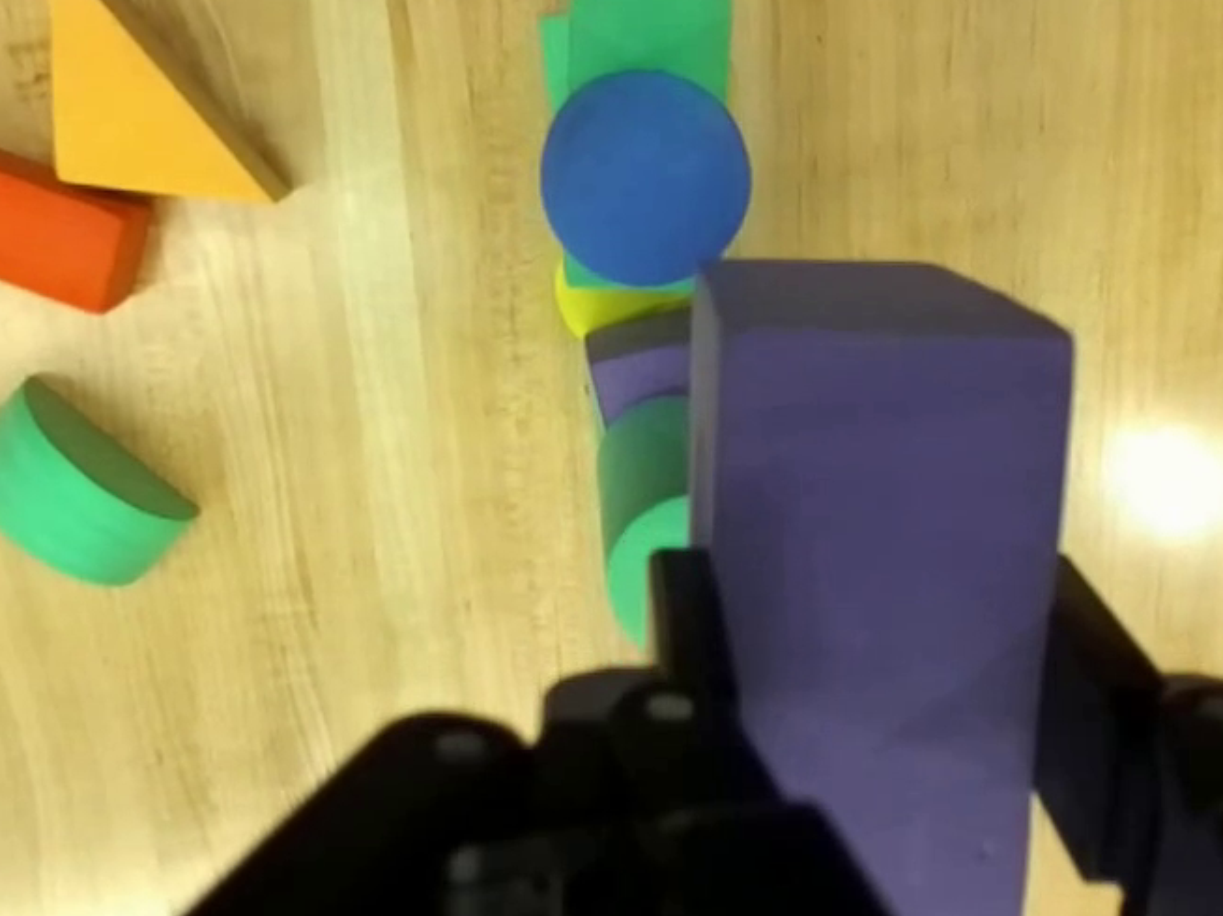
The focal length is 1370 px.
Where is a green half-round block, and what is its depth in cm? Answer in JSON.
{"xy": [77, 501], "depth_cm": 48.7}
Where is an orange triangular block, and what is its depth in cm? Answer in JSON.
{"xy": [144, 133], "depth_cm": 45.6}
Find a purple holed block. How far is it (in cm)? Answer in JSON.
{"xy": [876, 376], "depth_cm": 14.9}
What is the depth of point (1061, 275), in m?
0.542
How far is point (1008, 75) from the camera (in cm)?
51.7
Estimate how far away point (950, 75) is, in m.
0.515
